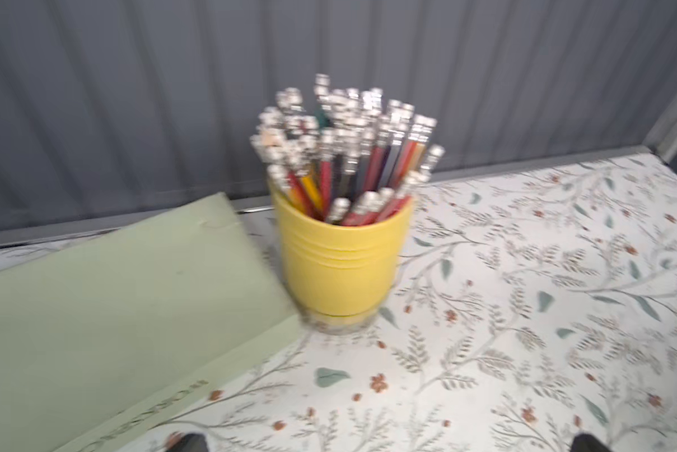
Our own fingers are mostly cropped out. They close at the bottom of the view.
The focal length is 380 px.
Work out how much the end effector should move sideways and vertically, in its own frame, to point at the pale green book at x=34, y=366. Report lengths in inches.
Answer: Left 10.5in, down 4.8in
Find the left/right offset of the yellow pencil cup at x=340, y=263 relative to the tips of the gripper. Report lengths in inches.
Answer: Left 1.4in
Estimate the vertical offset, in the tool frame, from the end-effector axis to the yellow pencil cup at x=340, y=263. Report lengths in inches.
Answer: Down 2.3in
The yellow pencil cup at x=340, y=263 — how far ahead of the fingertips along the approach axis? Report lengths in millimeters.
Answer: Roughly 186mm
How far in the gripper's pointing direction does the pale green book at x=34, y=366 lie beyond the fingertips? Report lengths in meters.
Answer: Roughly 0.151m
